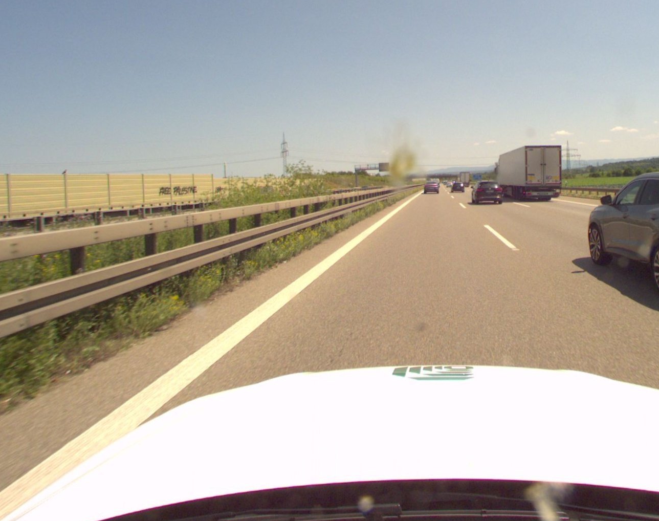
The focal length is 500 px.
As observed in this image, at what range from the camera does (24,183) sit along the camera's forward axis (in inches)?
1518

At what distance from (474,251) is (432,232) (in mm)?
4486

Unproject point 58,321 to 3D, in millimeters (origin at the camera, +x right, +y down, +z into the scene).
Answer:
(-2355, 484, 5184)

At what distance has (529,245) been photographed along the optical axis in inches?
432

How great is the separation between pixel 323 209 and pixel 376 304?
10101 mm

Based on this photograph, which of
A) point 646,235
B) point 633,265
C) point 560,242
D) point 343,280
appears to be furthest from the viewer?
point 560,242

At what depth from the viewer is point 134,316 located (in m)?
5.96

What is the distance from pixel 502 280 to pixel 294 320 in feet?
11.1

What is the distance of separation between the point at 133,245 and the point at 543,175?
3053 centimetres

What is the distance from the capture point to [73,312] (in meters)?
5.08

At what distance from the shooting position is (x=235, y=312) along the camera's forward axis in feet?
21.2

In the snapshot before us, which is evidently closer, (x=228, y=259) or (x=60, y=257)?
(x=60, y=257)

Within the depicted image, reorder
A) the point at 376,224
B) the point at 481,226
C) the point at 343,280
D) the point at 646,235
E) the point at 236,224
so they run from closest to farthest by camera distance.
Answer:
the point at 646,235 < the point at 343,280 < the point at 236,224 < the point at 481,226 < the point at 376,224

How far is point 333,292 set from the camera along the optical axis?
7362mm

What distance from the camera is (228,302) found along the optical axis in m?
7.04

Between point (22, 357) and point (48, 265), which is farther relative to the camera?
point (48, 265)

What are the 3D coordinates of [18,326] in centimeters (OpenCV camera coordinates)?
(-232, 45, 452)

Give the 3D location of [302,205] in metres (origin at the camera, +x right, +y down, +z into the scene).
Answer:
(-0.63, -1.45, 13.53)

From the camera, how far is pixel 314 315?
6.18m

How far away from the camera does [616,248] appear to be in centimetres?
717

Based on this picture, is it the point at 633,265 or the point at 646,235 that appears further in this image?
the point at 633,265

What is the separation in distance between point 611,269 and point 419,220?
12.3 metres

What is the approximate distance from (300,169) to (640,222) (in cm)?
1131
